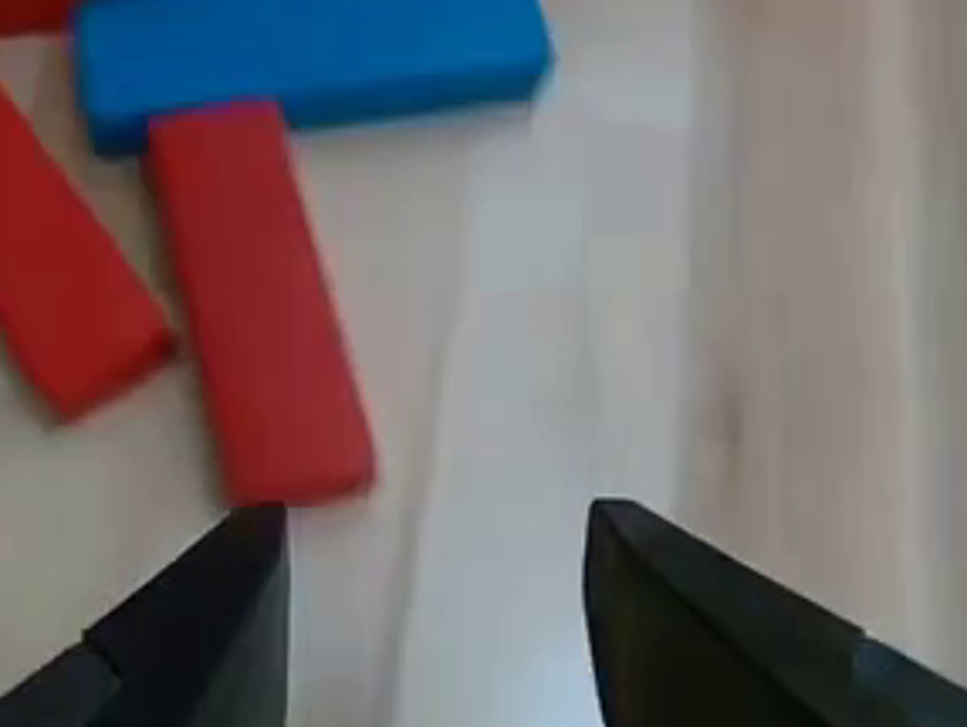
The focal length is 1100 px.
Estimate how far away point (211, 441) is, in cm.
19.3
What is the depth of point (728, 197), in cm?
21.7
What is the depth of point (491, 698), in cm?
17.7
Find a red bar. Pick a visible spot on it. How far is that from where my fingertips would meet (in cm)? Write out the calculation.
Where the fingertips would meet: at (439, 552), depth: about 10.9 cm
Red bar: at (285, 407), depth: about 18.1 cm
Ahead = object depth - fingertip depth = 18.1 - 10.9 = 7.2 cm
Right of the fingertips: about -1.8 cm
Down from the fingertips: about -1.2 cm
Total distance = sqrt(ahead^2 + right^2 + down^2) = sqrt(7.2^2 + (-1.8)^2 + (-1.2)^2) = 7.5 cm
